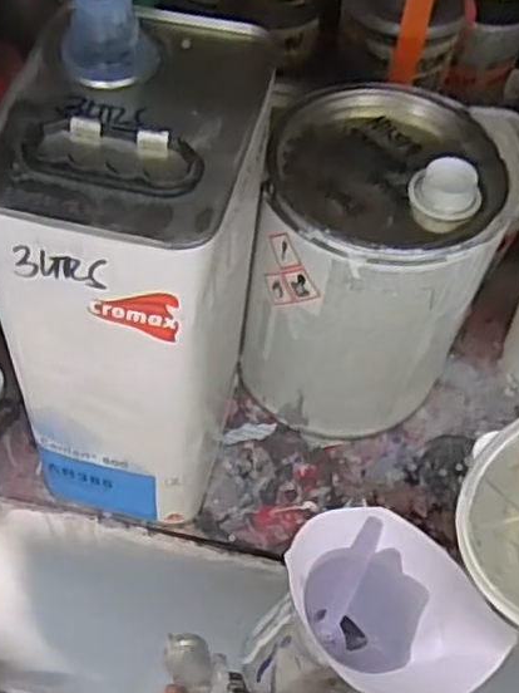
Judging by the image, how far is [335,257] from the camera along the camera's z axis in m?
0.504

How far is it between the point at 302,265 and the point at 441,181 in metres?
0.101

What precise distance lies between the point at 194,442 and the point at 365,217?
17.7 centimetres

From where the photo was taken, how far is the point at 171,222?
36.7cm

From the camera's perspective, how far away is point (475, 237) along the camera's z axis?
0.516m

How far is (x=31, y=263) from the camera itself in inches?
15.05

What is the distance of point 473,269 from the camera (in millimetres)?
528

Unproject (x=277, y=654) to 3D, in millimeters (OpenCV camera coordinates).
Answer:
(11, 186, 468)

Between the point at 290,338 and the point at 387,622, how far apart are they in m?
0.203

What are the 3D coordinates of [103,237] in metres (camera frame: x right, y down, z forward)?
(-0.070, -0.046, 0.361)

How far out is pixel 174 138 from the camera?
15.71 inches

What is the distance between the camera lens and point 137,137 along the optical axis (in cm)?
39.9

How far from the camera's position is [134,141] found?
40.0cm

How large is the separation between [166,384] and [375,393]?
0.712 ft

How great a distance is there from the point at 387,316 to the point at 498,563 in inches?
6.83

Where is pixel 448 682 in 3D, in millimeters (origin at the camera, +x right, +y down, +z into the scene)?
(101, 180, 423)

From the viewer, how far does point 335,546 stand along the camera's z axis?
478 millimetres

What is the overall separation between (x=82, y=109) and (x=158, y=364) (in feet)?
0.429
